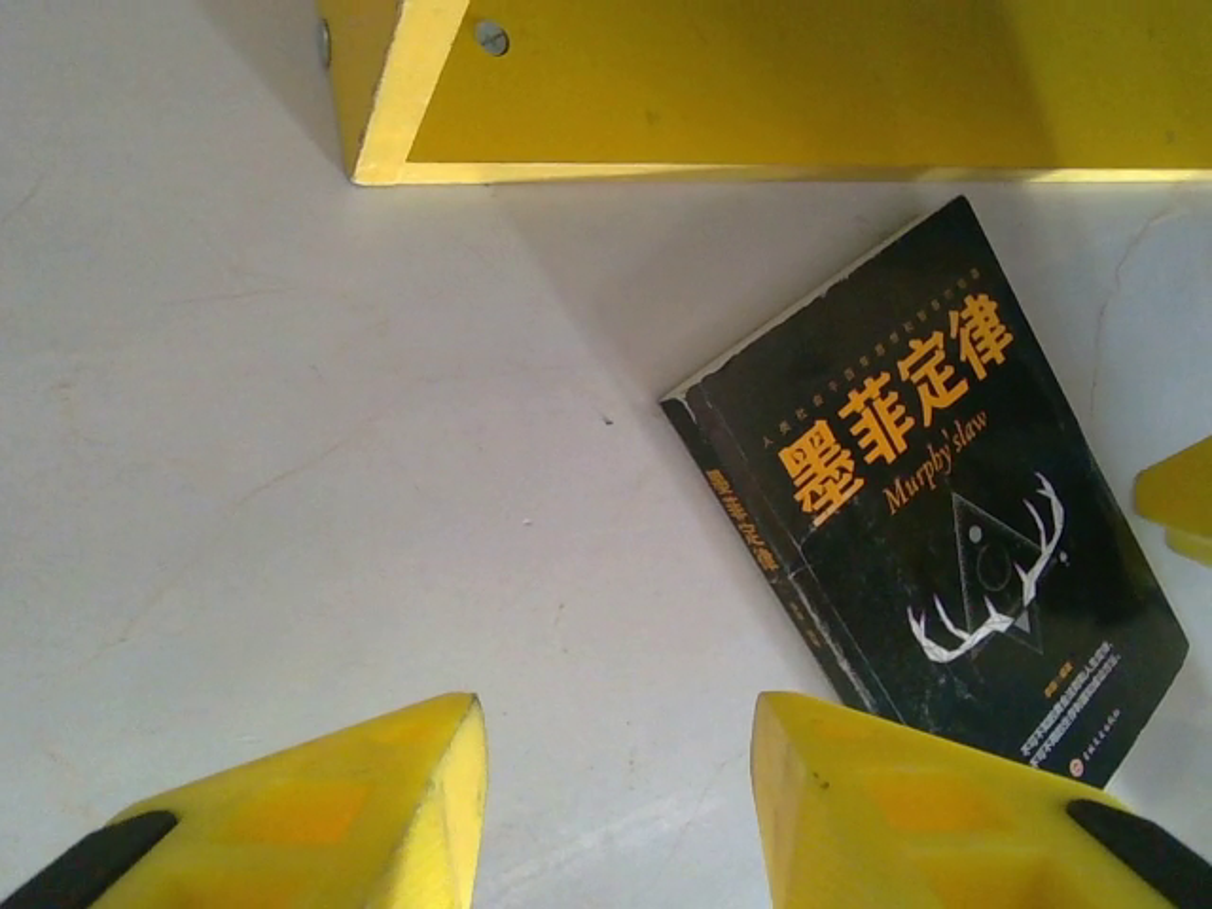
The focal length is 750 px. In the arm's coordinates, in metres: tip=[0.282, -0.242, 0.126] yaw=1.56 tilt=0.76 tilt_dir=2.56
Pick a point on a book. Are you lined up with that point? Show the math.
Book: at (891, 445)
Spot straight below the gripper: (423, 655)
Gap right in the picture ≈ 0.147 m
Gap up in the picture ≈ 0.062 m
Picture right, in the arm's axes = (cos(yaw), sin(yaw)) = (cos(1.56), sin(1.56)) = (0.011, 1.000)
Picture up, in the arm's axes = (-sin(yaw), cos(yaw)) = (-1.000, 0.011)
Move = gap right × picture right + gap up × picture up = 0.147 × (0.011, 1.000) + 0.062 × (-1.000, 0.011) = (-0.060, 0.148) m
New position = tip + move = (0.282, -0.242) + (-0.060, 0.148) = (0.222, -0.094) m
Length of the move = √((-0.060)² + 0.148²) = 0.160 m
Lined up (within 0.02 m)? 0.160 ≥ 0.02, so no
